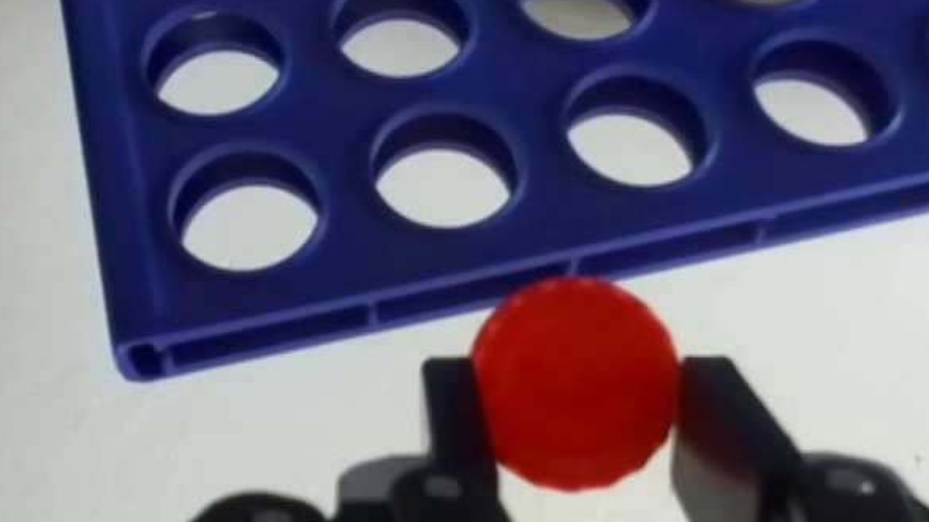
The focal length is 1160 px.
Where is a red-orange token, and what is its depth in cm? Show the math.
Location: (576, 358)
Edge pixels: (556, 280), (603, 484)
Size in pixels = sqrt((603 - 556)**2 + (484 - 280)**2) = 209 px
Real size ~ 2.9 cm
Depth = focal length * real size / size in pixels = 1160 * 2.9 / 209 = 16.1 cm
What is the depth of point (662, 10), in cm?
21.4
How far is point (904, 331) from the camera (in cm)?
53.3
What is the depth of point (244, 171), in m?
0.20
